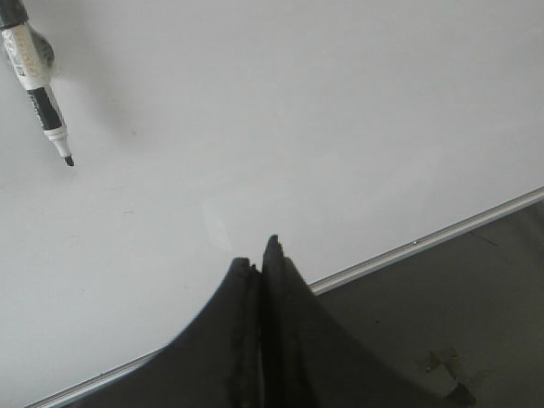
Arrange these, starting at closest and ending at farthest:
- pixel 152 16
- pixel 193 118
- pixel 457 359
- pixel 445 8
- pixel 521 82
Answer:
pixel 152 16, pixel 193 118, pixel 445 8, pixel 521 82, pixel 457 359

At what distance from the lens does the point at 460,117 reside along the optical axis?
44.3cm

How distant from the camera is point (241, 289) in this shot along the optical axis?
10.4 cm

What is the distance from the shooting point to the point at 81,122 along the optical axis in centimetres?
33.6

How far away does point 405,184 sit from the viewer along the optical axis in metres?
0.461

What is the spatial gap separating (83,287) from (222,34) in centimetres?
24.4

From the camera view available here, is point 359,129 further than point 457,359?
No

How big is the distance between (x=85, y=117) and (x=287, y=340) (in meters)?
0.303

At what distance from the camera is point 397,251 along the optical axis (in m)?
0.502

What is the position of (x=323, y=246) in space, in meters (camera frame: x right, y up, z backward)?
(0.053, -0.043, -0.465)

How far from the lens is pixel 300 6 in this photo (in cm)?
34.5

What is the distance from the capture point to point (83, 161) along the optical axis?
1.145 feet

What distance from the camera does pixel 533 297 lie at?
118.9 cm

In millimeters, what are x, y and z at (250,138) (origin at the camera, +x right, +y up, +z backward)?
(-18, 55, -383)

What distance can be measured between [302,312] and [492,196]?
484 millimetres

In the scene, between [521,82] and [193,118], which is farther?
[521,82]

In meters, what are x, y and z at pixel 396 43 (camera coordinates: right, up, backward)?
(0.105, 0.136, -0.384)

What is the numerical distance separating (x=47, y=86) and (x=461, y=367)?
3.649 ft

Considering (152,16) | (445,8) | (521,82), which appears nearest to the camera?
(152,16)

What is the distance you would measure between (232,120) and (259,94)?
0.030 meters

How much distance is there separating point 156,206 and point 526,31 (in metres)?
0.372

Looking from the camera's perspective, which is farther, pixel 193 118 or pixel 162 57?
pixel 193 118

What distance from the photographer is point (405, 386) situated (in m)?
0.067
